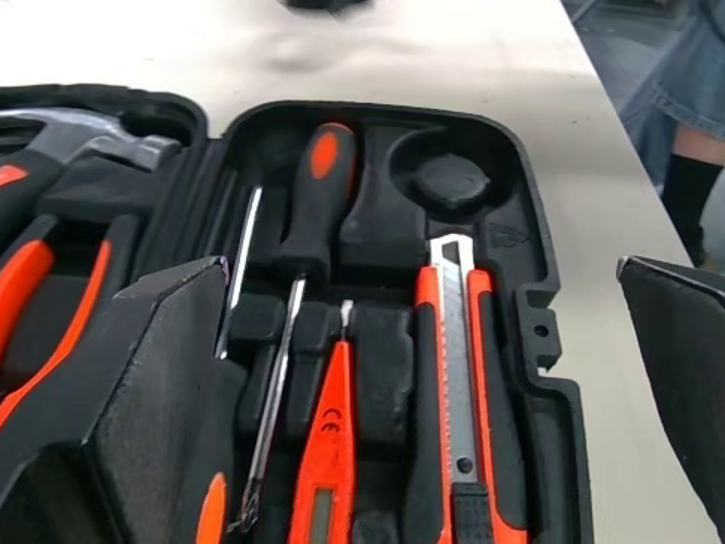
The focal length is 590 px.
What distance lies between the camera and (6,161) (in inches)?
9.85

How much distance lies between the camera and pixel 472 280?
221 millimetres

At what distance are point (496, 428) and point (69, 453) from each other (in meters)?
0.149

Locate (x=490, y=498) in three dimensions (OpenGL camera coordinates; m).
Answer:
(0.037, -0.066, -0.172)

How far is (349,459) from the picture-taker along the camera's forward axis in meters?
0.178

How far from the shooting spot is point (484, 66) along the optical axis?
348mm

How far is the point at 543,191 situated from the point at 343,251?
111 mm

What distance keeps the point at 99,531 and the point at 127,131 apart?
0.819 ft

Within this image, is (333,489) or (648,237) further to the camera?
(648,237)

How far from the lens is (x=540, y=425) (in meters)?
0.181

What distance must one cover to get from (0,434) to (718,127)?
954 mm

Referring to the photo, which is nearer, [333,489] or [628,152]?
[333,489]

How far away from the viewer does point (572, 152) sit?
300 mm

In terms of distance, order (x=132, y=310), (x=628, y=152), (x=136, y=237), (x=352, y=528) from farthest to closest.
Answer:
(x=628, y=152), (x=136, y=237), (x=352, y=528), (x=132, y=310)

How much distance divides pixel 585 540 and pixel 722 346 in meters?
0.106

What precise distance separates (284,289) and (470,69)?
0.654 ft

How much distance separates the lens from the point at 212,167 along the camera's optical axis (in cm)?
24.8

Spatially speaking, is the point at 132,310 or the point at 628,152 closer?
the point at 132,310

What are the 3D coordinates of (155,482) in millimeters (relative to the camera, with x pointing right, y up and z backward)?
(-24, -25, -71)

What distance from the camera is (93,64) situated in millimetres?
329

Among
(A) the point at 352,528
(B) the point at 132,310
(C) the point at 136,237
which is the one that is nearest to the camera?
(B) the point at 132,310

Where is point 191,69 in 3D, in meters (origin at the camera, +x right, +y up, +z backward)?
(-0.095, 0.114, -0.328)

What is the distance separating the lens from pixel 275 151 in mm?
267
